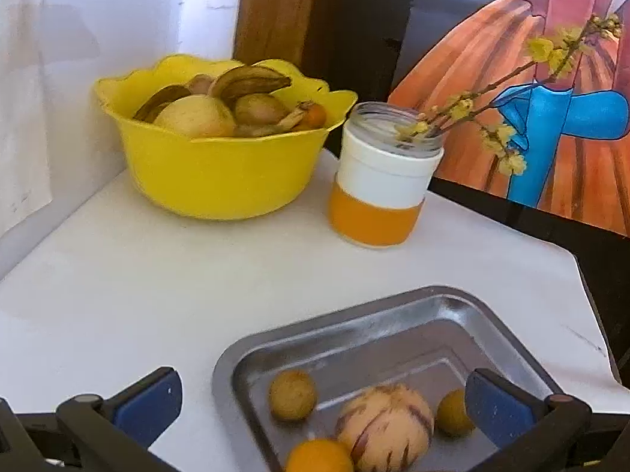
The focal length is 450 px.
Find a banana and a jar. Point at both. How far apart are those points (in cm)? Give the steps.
Banana: at (254, 84), depth ≈ 36.7 cm
Jar: at (383, 175), depth ≈ 32.4 cm
Difference in the image plane ≈ 14.1 cm
Depth difference = 36.7 − 32.4 = 4.3 cm
Straight-line distance = √(difference in the image plane² + depth difference²) = √(14.1² + 4.3²) = 14.7 cm
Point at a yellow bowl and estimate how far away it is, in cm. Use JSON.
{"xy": [218, 172], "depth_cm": 29.6}
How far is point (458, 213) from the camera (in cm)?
45.3
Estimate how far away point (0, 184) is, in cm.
23.5
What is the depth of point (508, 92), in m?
0.598
